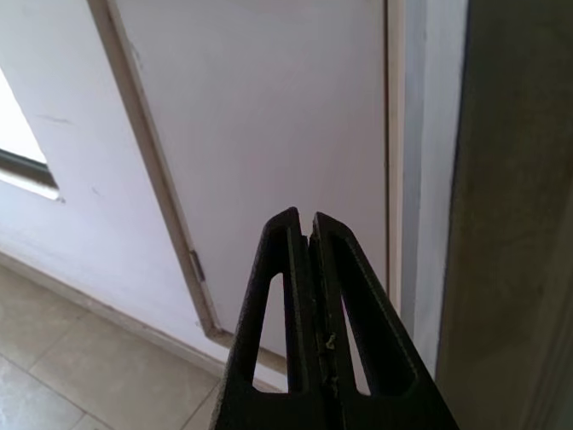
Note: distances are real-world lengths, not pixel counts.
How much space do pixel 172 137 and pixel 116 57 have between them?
182 mm

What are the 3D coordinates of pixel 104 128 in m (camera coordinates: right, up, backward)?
(-0.385, 0.184, -1.177)

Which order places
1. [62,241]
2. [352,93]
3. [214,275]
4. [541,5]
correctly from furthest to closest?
1. [62,241]
2. [214,275]
3. [352,93]
4. [541,5]

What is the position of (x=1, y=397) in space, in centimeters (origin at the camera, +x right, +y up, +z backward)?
(-89.7, -57.3, -168.5)

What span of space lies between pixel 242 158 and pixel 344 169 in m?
0.211

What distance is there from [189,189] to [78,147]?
31.0 centimetres

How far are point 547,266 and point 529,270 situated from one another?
20 millimetres

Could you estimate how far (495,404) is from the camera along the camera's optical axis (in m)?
0.730

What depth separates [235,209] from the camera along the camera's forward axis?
1148 mm

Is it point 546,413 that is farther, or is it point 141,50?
point 141,50

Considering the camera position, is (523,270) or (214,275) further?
(214,275)

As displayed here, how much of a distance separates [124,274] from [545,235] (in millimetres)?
1259

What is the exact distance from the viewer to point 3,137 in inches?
65.12

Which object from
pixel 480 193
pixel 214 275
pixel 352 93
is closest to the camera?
pixel 480 193

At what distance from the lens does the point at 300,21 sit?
2.596 ft

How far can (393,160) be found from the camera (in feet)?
2.782

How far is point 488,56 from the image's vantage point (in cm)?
51.0

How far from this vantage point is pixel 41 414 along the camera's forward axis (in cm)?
162.1

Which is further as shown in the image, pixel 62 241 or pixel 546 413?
pixel 62 241

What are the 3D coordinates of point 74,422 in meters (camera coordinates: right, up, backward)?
(-0.622, -0.611, -1.584)

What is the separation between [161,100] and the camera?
41.65 inches

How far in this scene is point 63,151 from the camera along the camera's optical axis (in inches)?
52.88

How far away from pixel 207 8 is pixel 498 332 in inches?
24.43
